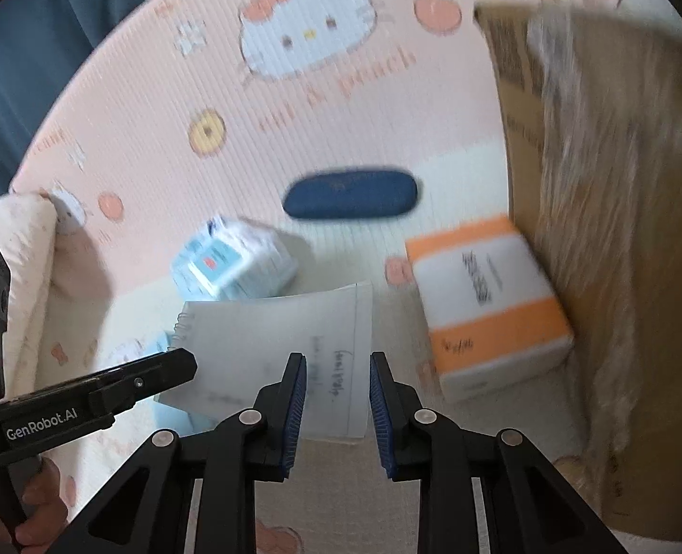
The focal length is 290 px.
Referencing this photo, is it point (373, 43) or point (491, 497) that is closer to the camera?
point (491, 497)

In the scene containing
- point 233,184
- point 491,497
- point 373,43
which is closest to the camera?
point 491,497

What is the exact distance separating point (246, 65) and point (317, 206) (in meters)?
0.209

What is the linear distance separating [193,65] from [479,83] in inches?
14.27

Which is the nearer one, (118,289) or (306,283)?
(306,283)

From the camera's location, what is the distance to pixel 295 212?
1.080ft

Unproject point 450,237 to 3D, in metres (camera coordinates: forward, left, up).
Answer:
(0.205, -0.081, 0.029)

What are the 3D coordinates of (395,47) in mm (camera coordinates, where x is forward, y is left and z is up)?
(260, -67, 268)

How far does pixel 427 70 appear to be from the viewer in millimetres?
269

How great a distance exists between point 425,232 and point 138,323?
41.6 centimetres

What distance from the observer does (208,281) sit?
287 mm

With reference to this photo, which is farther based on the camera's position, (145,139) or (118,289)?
(118,289)

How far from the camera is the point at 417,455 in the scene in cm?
6.5

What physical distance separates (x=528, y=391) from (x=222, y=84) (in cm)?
44.6

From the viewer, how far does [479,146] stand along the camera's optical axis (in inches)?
11.48

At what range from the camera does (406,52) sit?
0.859 ft

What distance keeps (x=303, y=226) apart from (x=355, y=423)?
24.7cm

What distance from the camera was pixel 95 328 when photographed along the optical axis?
0.427 meters

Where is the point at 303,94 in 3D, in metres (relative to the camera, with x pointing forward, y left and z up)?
(0.299, 0.042, 0.218)

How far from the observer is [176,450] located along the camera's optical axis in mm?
58

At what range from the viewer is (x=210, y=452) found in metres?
0.059

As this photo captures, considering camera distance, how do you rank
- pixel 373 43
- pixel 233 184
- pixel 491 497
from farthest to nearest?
pixel 233 184
pixel 373 43
pixel 491 497

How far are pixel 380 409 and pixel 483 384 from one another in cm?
10.4
